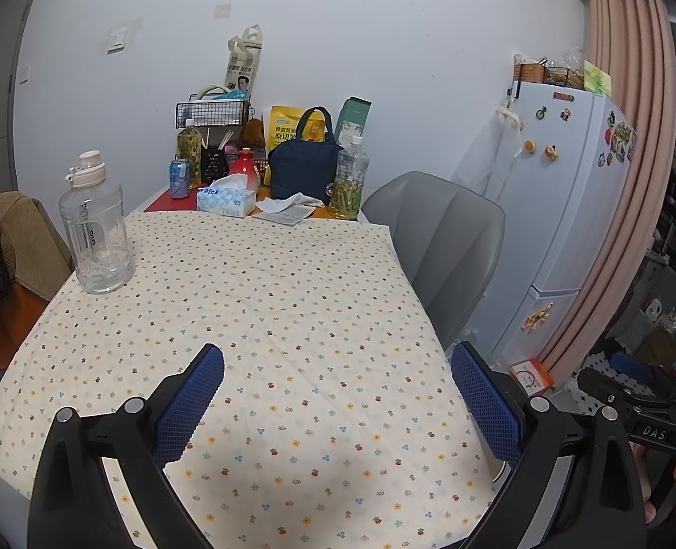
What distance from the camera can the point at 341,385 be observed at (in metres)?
0.336

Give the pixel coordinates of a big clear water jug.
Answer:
(96,228)

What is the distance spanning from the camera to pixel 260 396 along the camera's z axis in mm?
301

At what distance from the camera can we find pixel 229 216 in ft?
2.196

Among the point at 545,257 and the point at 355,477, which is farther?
the point at 545,257

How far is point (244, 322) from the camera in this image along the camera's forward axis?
0.395 metres

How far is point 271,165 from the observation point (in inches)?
31.27

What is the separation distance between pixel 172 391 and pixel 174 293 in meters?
0.399

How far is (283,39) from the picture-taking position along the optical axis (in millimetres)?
794

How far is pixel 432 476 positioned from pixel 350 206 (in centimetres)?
67.9

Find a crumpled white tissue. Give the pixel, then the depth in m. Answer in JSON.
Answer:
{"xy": [285, 202], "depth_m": 0.779}

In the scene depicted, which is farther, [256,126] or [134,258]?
[256,126]

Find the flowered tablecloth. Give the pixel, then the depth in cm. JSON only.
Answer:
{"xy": [252, 312], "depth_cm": 41.4}

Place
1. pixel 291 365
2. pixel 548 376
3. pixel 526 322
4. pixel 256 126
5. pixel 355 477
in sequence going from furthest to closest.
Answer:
pixel 548 376 > pixel 526 322 > pixel 256 126 > pixel 291 365 > pixel 355 477

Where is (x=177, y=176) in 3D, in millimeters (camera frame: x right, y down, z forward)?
(-464, -279, 700)

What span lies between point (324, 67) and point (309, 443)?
1.151 m

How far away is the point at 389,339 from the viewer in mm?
419

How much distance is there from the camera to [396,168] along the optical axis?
1166mm

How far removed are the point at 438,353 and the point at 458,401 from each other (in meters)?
0.090

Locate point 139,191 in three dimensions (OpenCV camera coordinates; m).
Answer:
(-0.870, -0.357, 0.995)
